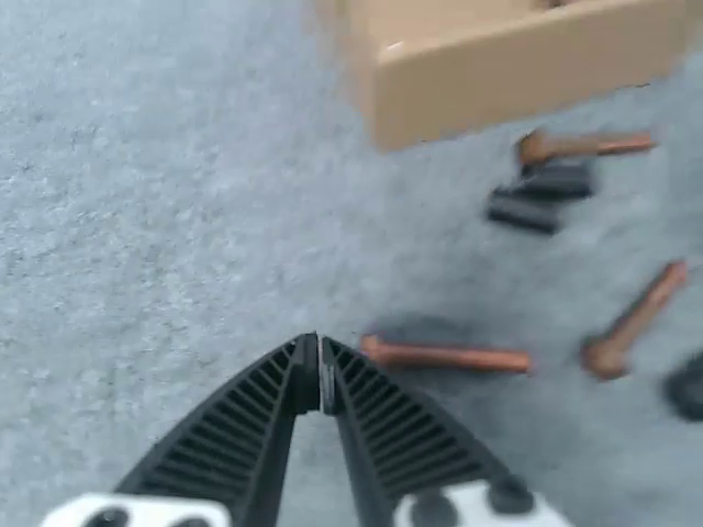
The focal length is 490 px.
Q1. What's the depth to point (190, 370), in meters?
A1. About 0.225 meters

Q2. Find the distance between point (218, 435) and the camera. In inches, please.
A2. About 3.6 inches

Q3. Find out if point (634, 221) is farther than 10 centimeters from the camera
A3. Yes

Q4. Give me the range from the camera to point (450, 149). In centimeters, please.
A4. About 27.6 centimeters

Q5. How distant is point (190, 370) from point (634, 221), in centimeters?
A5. About 22.8 centimeters

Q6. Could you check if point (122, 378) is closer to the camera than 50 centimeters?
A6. Yes

